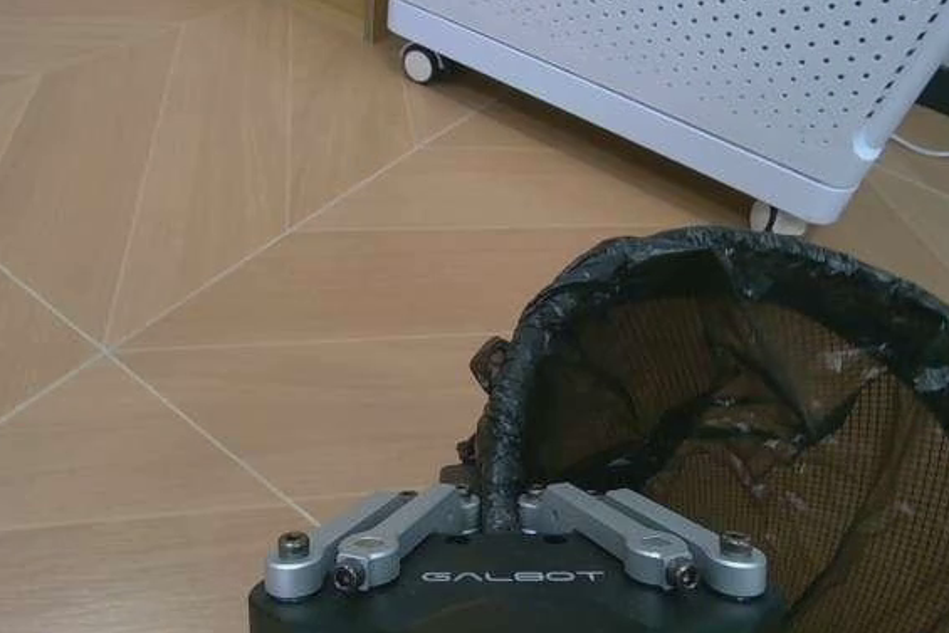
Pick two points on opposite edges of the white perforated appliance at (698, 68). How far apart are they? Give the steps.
Actual size ≈ 57.3 cm
Edges: (405, 68), (936, 68)
Size in pixels = 936 - 405 = 531 px
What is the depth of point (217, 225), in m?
0.643
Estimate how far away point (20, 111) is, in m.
0.729
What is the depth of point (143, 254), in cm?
60.5
